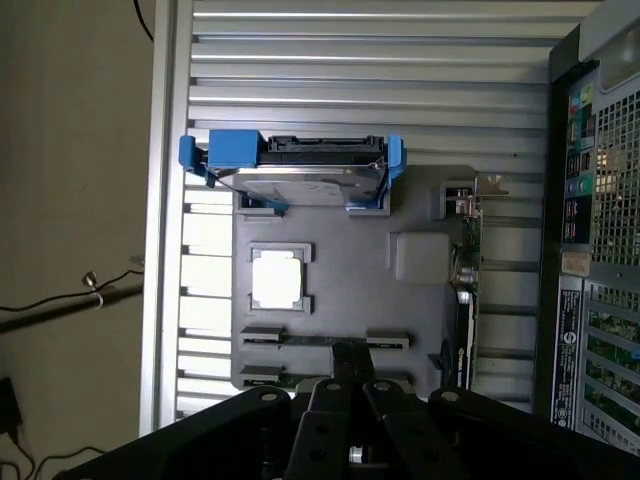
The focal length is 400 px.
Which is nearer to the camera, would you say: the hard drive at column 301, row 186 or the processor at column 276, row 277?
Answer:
The hard drive is nearer the lens.
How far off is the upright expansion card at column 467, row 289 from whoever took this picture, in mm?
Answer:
278 millimetres.
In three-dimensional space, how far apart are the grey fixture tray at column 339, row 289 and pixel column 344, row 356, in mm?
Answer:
Approximately 213 millimetres.
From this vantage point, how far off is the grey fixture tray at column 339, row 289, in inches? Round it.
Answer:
14 inches, roughly.
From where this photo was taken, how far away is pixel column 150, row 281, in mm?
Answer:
I'd say 374 millimetres.
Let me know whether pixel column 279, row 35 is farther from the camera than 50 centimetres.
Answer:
no
